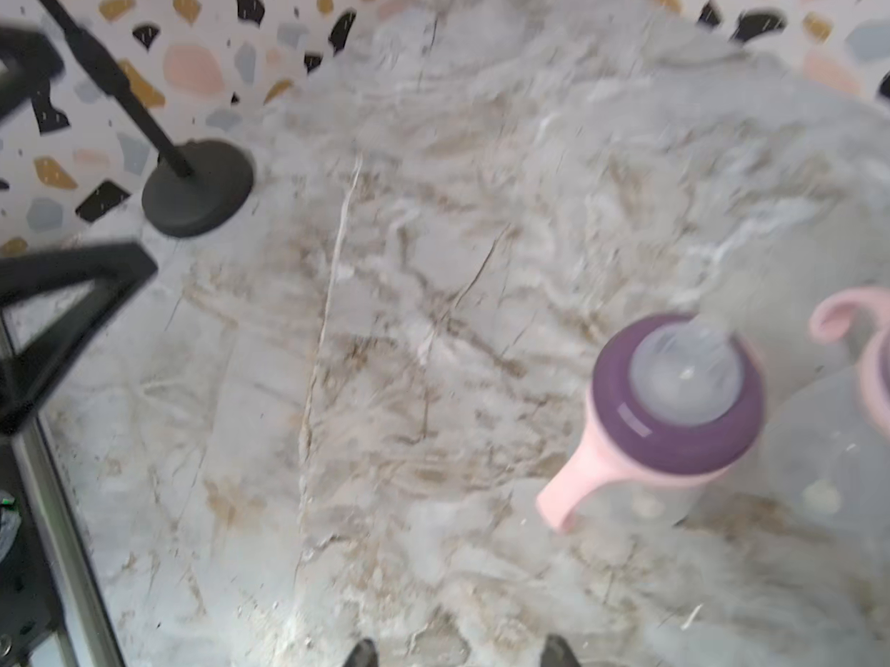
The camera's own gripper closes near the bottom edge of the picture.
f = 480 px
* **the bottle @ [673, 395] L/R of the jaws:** right
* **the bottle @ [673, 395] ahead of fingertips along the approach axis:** 10.0 centimeters
